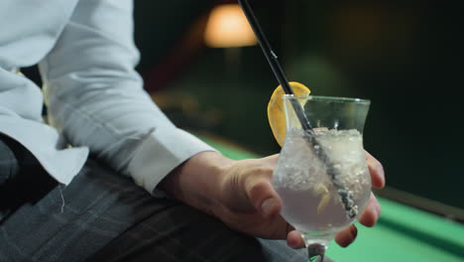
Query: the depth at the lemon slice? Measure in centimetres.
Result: 59.6
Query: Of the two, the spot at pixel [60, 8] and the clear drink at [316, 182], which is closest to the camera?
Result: clear drink at [316, 182]
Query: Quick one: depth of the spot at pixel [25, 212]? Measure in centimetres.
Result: 61.9
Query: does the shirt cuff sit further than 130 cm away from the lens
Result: Nope.
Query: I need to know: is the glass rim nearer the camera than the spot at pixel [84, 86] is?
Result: Yep.
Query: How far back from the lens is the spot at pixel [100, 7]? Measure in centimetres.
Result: 78.4
